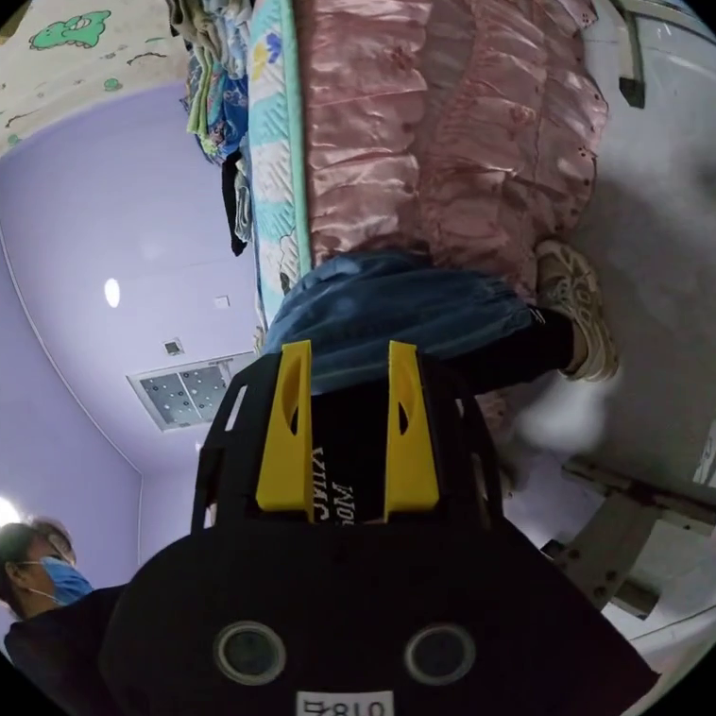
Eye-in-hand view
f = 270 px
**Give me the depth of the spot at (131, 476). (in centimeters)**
251.2 centimeters.

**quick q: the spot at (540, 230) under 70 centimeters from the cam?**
Yep.

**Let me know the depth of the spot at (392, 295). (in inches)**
10.5 inches.

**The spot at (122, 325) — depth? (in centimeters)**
166.0 centimeters.

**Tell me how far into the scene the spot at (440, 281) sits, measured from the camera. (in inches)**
11.2 inches.

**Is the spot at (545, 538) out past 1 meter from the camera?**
Nope.

